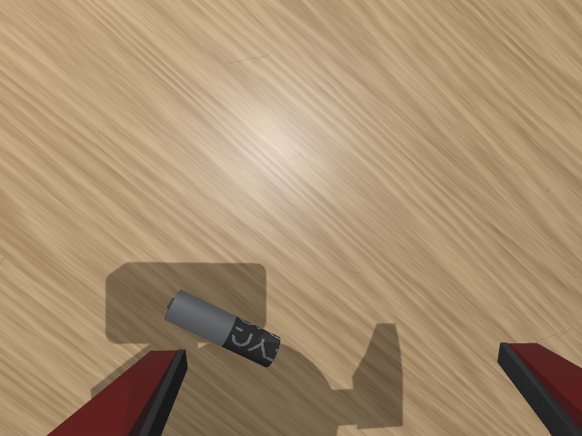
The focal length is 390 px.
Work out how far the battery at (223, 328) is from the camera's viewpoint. In camera coordinates, the battery at (223, 328) has a depth of 164 mm.
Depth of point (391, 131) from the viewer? Point (391, 131) is at a depth of 188 mm.
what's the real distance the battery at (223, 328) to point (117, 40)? The distance from the battery at (223, 328) to point (117, 40) is 135 mm.
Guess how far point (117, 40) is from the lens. Point (117, 40) is at a depth of 171 mm.
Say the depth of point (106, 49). The distance between the lens and point (106, 49) is 170 mm.
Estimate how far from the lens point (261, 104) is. Judging by eye, point (261, 104) is 180 mm from the camera.
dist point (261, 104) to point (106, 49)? The 3D distance between point (261, 104) and point (106, 49) comes to 71 mm.
